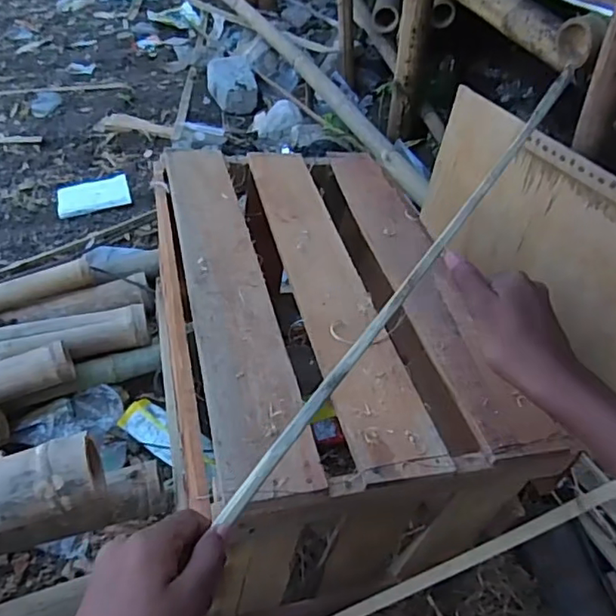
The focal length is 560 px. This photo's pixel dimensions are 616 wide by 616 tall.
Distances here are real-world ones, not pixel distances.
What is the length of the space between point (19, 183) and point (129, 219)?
0.360m

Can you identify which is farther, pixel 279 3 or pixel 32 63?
pixel 279 3

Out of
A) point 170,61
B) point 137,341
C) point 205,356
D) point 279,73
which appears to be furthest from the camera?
point 170,61

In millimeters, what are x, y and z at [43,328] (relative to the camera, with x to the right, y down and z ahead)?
(-448, 34, 955)

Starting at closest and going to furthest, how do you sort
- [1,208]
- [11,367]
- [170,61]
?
[11,367] → [1,208] → [170,61]

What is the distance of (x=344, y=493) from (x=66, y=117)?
5.316 feet

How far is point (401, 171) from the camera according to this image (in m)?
1.245

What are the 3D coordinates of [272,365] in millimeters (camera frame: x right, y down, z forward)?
(-34, 56, 551)

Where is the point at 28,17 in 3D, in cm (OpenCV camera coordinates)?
(-114.5, -118.8, 231.0)

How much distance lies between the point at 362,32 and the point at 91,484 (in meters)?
1.526

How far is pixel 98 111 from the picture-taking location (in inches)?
67.55

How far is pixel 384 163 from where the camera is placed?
4.146 feet

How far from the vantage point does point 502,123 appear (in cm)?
91.2

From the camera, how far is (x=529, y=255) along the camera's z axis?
2.932 ft

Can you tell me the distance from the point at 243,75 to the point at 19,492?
1439 millimetres

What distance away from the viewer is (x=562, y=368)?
402 millimetres

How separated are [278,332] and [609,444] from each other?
320 millimetres

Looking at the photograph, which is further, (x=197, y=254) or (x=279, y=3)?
(x=279, y=3)

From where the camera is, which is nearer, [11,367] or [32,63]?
[11,367]

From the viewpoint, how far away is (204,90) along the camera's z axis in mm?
1833

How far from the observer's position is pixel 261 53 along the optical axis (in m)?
1.781

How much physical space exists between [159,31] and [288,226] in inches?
71.31

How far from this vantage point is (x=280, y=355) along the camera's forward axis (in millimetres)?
561
